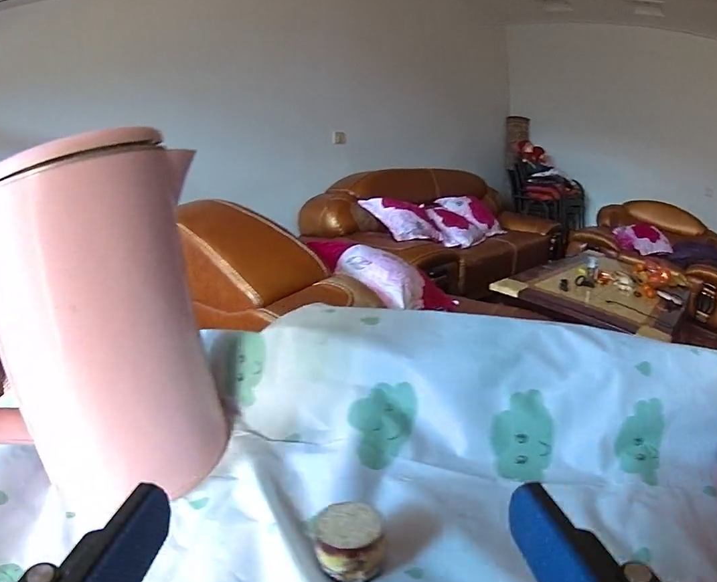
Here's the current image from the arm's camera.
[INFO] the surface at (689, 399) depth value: 22.1 centimetres
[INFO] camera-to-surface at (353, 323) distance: 30.4 centimetres
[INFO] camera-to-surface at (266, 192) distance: 245.9 centimetres
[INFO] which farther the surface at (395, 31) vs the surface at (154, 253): the surface at (395, 31)
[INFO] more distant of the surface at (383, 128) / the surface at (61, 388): the surface at (383, 128)
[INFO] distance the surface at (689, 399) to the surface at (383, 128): 308.4 centimetres
